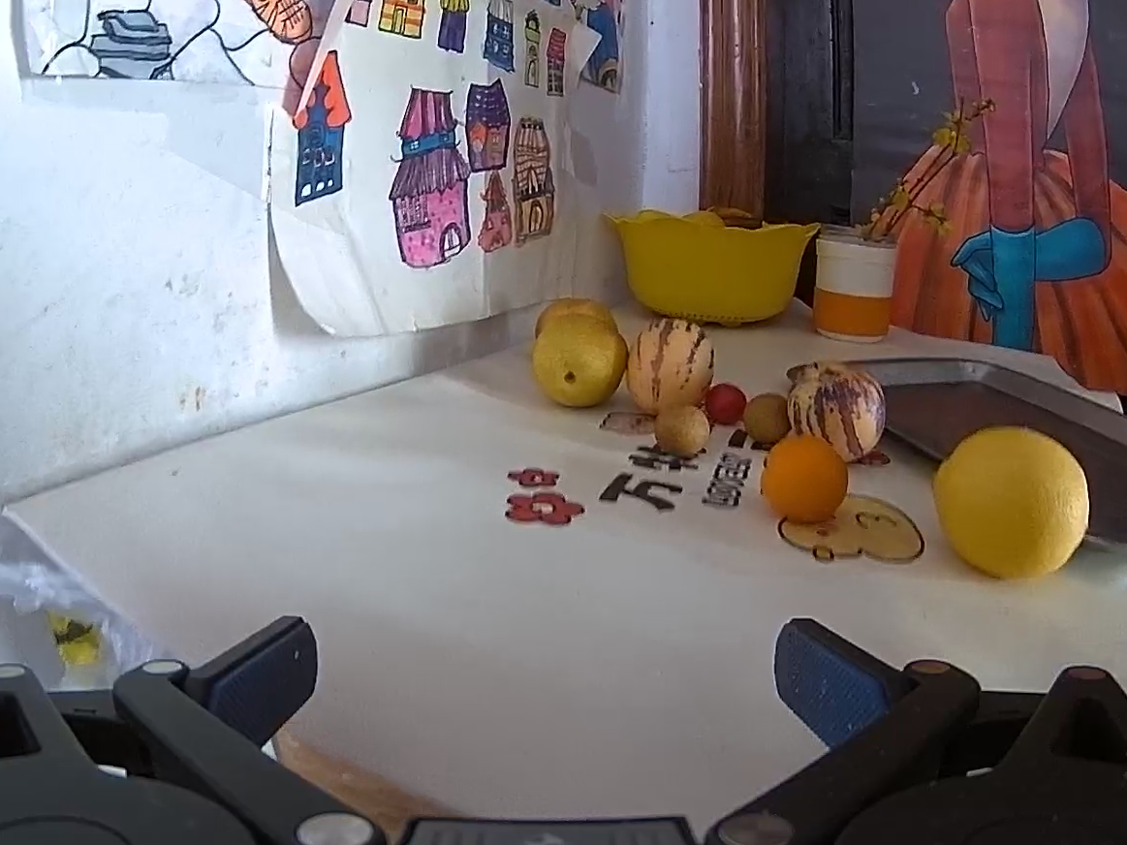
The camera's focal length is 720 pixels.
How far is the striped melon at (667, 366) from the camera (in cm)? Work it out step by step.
Physical size ≈ 4.7 cm
Edges: (627, 366), (712, 366)
Size in the image = 712 - 627 = 85 px
Depth = focal length · physical size / size in the image = 720 · 4.7 / 85 = 39.8 cm
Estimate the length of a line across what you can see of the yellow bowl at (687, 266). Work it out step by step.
Physical size ≈ 16.7 cm
Edges: (625, 257), (797, 277)
Size in the image = √((797 - 625)² + (277 - 257)²) = 173 px
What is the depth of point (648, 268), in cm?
65.7
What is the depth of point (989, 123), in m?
0.79
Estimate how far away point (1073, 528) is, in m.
0.20
